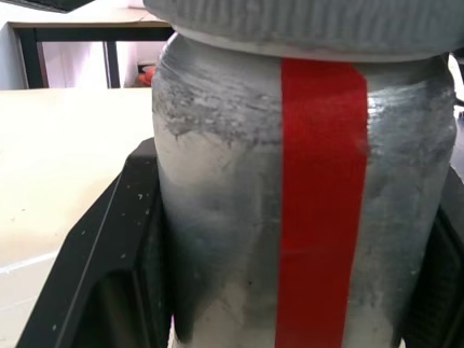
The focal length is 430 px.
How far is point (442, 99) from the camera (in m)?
0.060
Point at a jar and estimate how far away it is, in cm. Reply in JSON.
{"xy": [322, 211], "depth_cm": 5.6}
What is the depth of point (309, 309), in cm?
6.0
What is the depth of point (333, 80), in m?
0.055
